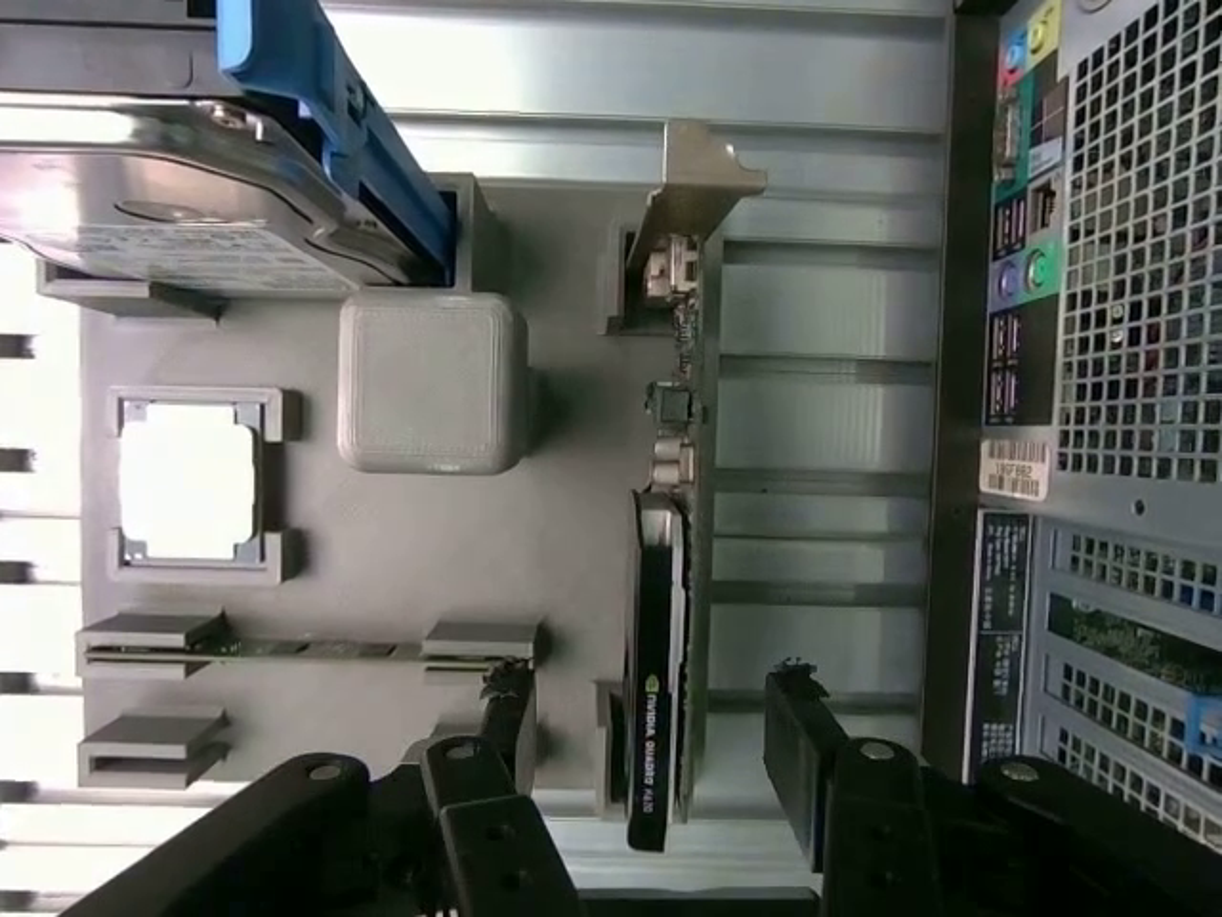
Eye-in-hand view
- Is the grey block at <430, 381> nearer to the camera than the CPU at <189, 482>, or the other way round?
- That's the grey block.
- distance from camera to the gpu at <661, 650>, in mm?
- The gpu at <661, 650> sits about 189 mm away.
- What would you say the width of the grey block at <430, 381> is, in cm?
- The grey block at <430, 381>: about 2.9 cm.
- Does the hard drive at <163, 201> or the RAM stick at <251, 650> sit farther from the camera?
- The RAM stick, by depth.
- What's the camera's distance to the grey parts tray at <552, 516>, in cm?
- It's roughly 26.0 cm from the lens.
